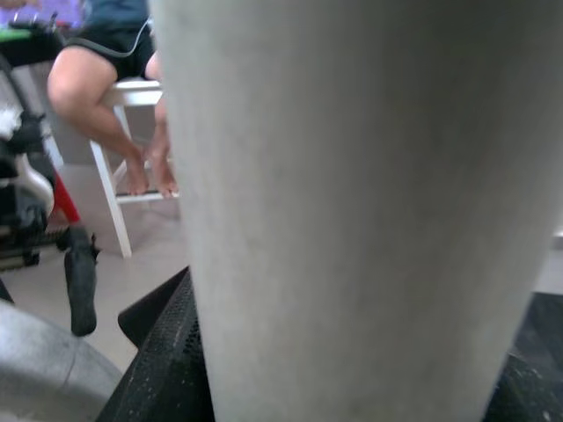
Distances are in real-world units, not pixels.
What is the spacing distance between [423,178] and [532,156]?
16 mm

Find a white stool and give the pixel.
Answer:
[113, 176]

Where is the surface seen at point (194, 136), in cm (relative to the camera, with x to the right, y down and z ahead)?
(-1.3, -1.0, 5.2)

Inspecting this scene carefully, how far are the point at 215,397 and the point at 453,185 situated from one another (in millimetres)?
54

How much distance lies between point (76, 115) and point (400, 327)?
1.18 meters

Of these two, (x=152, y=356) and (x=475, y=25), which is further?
(x=152, y=356)

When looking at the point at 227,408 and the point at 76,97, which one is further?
the point at 76,97

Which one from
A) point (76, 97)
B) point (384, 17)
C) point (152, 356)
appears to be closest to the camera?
point (384, 17)

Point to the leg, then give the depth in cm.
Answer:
(352, 201), 4.8 cm

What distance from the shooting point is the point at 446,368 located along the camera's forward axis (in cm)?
5.8

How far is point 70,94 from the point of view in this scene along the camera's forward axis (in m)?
0.99

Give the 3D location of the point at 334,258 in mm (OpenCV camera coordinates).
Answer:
(8, 7, 51)

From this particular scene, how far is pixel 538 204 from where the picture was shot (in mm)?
50

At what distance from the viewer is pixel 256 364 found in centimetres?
6.1

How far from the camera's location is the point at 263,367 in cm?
6.1

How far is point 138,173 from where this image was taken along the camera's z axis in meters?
1.25

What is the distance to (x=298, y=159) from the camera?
48 millimetres

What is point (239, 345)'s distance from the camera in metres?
0.06
